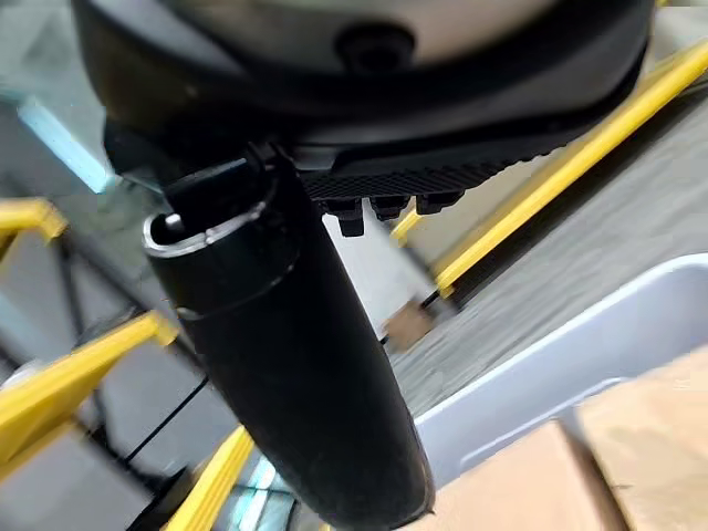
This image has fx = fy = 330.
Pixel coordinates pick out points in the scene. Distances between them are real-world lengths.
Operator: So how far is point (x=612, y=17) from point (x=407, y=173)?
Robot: 4.2 cm
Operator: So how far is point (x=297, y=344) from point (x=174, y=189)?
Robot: 3.7 cm
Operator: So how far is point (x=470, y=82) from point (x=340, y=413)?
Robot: 6.7 cm
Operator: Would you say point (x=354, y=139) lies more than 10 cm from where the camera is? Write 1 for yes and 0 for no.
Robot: 0
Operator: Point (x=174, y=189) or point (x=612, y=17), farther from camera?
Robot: point (x=174, y=189)
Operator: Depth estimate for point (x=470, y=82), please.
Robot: 5.0 cm
